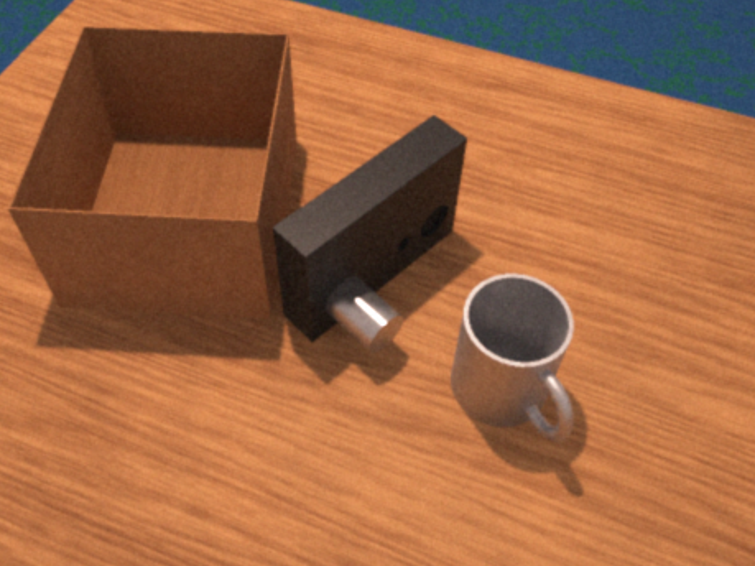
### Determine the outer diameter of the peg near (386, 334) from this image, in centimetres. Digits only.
3.7

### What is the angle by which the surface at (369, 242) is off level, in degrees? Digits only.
90

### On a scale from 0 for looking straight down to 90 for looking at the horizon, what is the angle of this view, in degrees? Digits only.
35

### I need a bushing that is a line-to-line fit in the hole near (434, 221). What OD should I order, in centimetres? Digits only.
3.4

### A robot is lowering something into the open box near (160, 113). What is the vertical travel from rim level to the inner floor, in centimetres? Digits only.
12.8

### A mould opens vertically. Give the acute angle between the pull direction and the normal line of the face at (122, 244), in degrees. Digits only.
90

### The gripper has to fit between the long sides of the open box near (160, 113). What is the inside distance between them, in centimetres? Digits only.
17.6

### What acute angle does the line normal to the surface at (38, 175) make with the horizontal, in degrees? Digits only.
0

